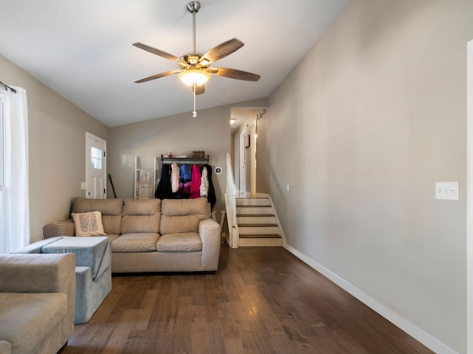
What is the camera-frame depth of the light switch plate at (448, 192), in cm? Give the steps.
Opposite edges: (434, 191), (458, 191)
Actual span across the line of sight: about 16.1 cm
Apparent span = 458 - 434 = 24 px
Focal length: about 240 px
Depth = focal length * actual span / apparent span = 240 * 16.1 / 24 = 161.0 cm
